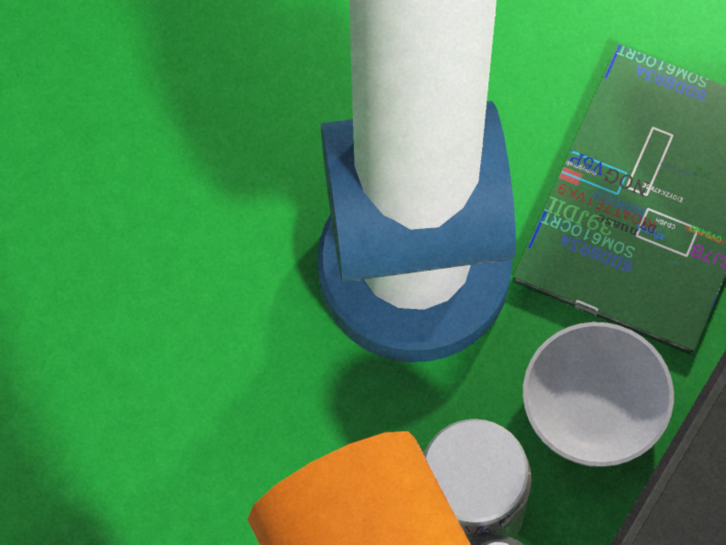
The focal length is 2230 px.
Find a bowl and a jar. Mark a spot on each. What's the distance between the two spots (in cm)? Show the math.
Bowl: pixel (598, 394), depth ≈ 160.8 cm
Jar: pixel (482, 476), depth ≈ 148.0 cm
Offset across the image ≈ 10.2 cm
Depth offset = 160.8 − 148.0 = 12.8 cm
Distance = √(offset across the image² + depth offset²) = √(10.2² + 12.8²) = 16.4 cm
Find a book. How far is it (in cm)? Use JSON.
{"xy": [640, 204], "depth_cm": 165.2}
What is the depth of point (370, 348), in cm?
161.3
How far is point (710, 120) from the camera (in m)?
1.676
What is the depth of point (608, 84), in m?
1.687
